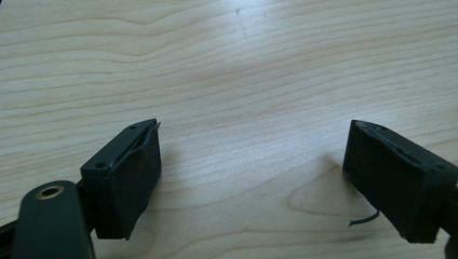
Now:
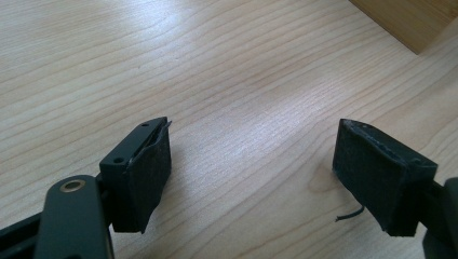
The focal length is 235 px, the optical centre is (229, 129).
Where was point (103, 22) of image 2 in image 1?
out of view
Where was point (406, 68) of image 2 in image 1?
out of view
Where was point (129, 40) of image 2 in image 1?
out of view
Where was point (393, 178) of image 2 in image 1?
on the gripper
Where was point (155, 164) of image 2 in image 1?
on the gripper
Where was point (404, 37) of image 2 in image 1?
out of view
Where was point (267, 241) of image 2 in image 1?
out of view
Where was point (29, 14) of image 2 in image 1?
out of view
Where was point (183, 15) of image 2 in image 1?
out of view
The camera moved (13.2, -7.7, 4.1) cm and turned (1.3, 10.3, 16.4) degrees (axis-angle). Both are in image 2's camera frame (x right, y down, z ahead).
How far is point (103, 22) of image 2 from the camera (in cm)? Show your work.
Same point in image 1: out of view, so can't triangulate
Depth ≈ 14.7 cm
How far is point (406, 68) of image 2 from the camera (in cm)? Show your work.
Same point in image 1: out of view, so can't triangulate
Depth ≈ 13.6 cm
